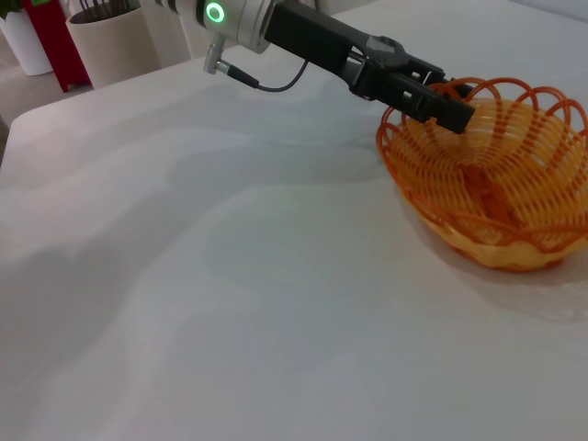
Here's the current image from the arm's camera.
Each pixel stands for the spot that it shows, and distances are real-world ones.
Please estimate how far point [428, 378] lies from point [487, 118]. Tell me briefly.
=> Close to 0.221 m.
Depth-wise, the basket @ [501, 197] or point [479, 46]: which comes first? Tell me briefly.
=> It's the basket @ [501, 197].
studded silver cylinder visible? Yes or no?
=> no
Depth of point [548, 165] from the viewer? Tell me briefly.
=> Depth: 0.366 m.
